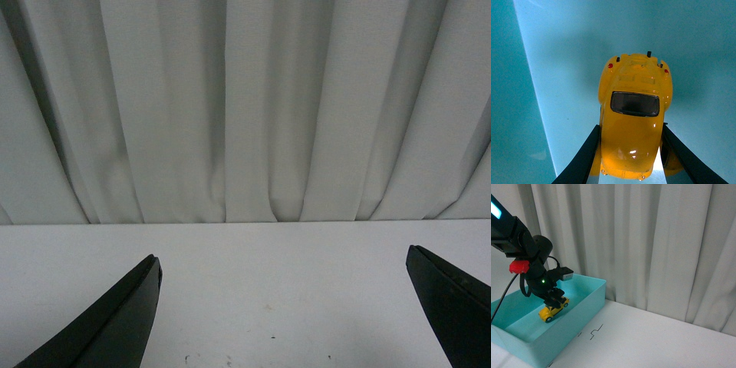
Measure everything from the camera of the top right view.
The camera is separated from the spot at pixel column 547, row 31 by 6 inches.
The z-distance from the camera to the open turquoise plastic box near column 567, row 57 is 6 inches.
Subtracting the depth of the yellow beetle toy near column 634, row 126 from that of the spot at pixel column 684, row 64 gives 2 inches.
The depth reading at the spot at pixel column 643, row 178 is 3 inches.
